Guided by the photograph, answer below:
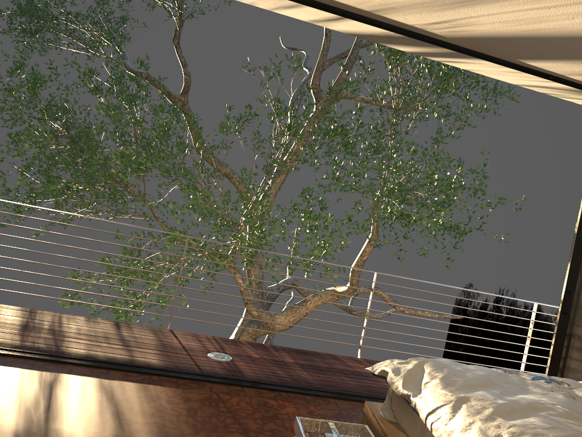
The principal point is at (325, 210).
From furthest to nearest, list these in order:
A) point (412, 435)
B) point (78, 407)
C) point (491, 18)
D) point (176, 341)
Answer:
point (176, 341) > point (491, 18) > point (78, 407) > point (412, 435)

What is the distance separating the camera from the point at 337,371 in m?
3.88

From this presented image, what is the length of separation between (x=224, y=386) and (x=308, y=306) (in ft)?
26.1

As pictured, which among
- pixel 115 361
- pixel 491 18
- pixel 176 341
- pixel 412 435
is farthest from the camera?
pixel 176 341

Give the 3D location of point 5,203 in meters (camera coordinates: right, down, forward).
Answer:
(-5.49, -0.13, 8.60)

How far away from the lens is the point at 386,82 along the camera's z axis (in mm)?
7528

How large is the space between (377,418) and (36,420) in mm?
1561

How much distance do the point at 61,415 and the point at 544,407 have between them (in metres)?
2.14

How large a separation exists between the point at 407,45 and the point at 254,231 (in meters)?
4.42

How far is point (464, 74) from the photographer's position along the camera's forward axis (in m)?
8.11

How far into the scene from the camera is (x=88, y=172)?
761 cm

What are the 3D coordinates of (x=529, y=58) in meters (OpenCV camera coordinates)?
(1.33, -0.99, 3.28)

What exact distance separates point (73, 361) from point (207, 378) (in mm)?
795

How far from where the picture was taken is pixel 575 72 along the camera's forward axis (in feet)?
10.9

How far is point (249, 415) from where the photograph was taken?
2.78 meters

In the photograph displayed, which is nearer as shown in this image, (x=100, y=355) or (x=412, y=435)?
(x=412, y=435)

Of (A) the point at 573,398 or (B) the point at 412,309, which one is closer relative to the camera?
(A) the point at 573,398

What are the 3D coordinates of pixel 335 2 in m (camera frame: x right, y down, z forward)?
(0.06, -1.29, 3.11)

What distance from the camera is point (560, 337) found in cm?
368

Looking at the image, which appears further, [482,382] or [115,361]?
[115,361]

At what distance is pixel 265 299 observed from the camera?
1235cm

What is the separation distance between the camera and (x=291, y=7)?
3.57 metres

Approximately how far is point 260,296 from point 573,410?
10620 mm
